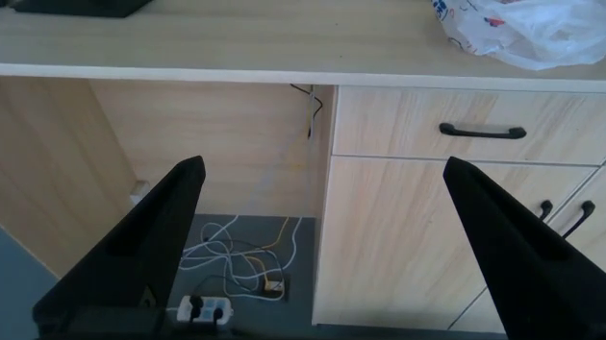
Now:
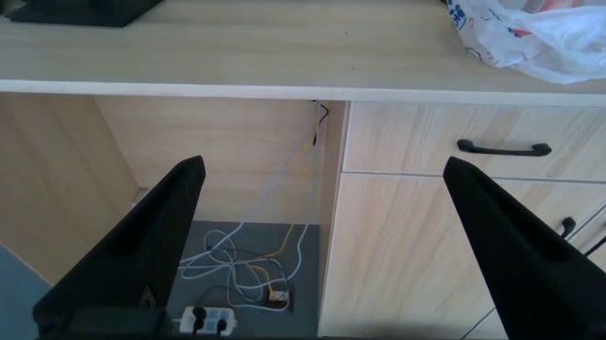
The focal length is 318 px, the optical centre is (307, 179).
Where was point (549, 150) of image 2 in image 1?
[524, 133]
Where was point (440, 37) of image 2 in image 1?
[424, 29]
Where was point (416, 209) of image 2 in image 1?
[403, 192]
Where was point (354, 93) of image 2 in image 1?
[343, 78]
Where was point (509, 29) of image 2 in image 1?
[485, 18]
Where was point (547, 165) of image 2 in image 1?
[524, 148]
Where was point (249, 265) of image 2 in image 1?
[245, 256]
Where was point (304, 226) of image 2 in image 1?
[298, 218]
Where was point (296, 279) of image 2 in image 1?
[291, 269]
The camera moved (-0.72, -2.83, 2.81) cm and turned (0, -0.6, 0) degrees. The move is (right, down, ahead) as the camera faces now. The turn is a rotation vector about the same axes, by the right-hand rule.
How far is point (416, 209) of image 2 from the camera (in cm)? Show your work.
Same point in image 1: (403, 192)
Lens distortion: small
Without the rotation = (403, 192) rotated by (0, 0.6, 0) degrees = (407, 192)
Parallax in y = 192 - 209 = -17 px
Pixels from centre = 192 - 179 = 13 px
Depth = (focal length * move down - pixels from centre * move ahead) / parallax = (318 * (-2.83) - 13 * 2.81) / (-17) = (-899.94 - 36.53) / (-17) = -936.47 / (-17) = 55.1 cm
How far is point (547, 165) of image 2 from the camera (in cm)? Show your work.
Same point in image 1: (524, 148)
Lens distortion: small
Without the rotation = (524, 148) rotated by (0, 0.6, 0) degrees = (529, 148)
Parallax in x = 529 - 547 = -18 px
Pixels from centre = 529 - 307 = 222 px
Depth = (focal length * move right - pixels from centre * move ahead) / parallax = (318 * (-0.72) - 222 * 2.81) / (-18) = (-228.96 - 623.82) / (-18) = -852.78 / (-18) = 47.4 cm
